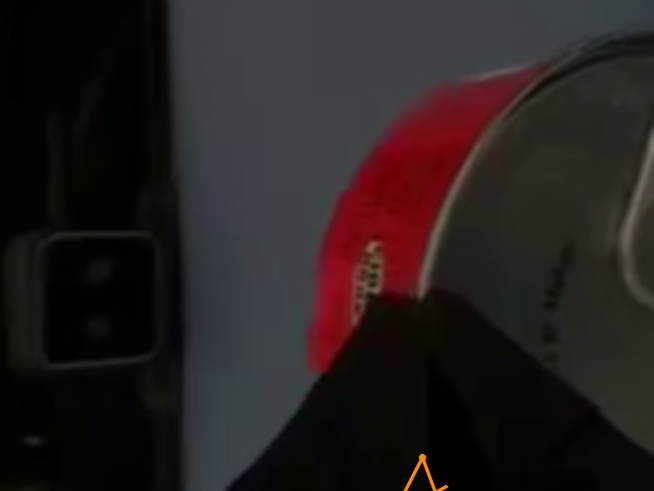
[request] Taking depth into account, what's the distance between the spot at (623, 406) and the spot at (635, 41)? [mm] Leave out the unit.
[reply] 48
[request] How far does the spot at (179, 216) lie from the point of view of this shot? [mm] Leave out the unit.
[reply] 320
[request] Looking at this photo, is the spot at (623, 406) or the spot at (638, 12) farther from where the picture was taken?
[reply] spot at (638, 12)
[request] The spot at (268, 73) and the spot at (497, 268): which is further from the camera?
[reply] spot at (268, 73)
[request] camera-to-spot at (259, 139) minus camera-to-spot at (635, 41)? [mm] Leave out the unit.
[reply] 168
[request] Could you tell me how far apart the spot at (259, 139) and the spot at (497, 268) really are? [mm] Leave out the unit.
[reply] 179
